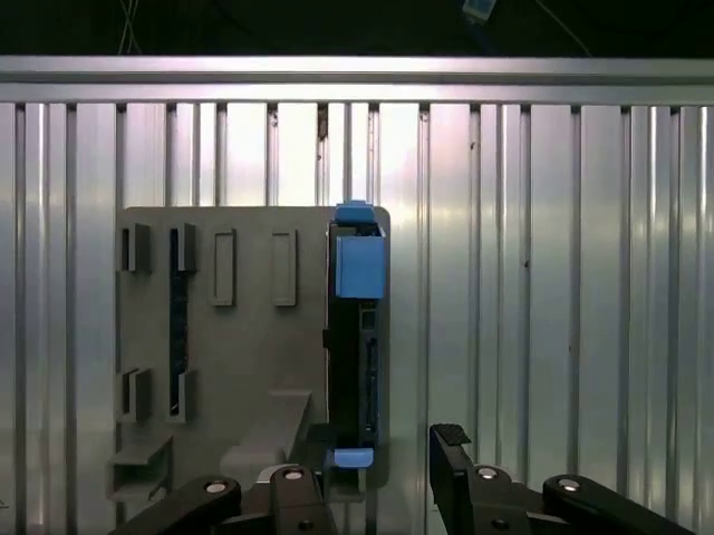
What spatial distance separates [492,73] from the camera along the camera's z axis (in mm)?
345

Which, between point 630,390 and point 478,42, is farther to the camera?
point 478,42

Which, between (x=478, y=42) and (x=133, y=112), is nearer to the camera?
(x=133, y=112)

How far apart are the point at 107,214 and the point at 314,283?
0.173 metres

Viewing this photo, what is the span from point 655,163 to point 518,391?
21.2cm

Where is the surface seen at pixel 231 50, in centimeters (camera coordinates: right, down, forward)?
(-32.8, -59.3, 117.3)

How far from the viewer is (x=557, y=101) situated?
347mm

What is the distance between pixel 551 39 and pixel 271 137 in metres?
1.140

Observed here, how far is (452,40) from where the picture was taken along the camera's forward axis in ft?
3.846

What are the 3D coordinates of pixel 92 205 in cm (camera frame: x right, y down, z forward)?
(-20.8, -5.3, 34.8)

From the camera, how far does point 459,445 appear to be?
0.139 meters

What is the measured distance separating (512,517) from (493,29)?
1.332 meters

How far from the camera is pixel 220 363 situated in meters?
0.340

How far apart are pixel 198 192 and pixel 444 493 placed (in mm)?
297

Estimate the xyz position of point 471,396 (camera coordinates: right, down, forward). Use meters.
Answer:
(0.093, 0.098, 0.349)

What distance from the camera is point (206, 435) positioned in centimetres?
34.2

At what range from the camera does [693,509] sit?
1.143 feet

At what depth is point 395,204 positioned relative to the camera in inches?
13.72

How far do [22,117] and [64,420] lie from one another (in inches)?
9.64

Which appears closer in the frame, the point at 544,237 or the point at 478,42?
the point at 544,237

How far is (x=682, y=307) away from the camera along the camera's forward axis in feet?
1.143
